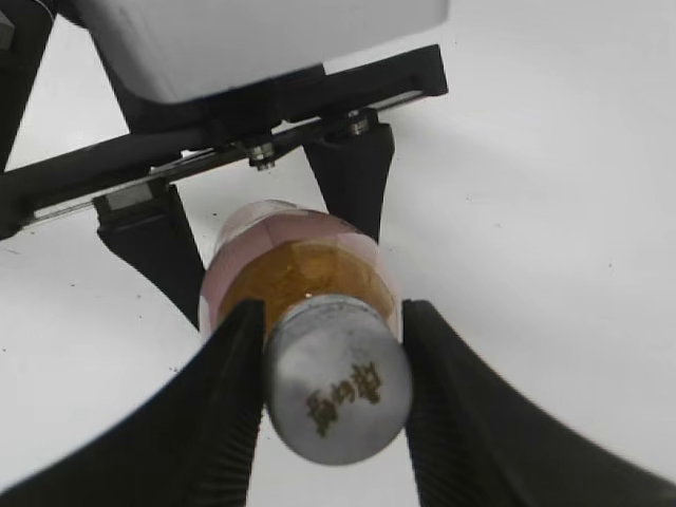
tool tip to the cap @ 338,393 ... 2.5 centimeters
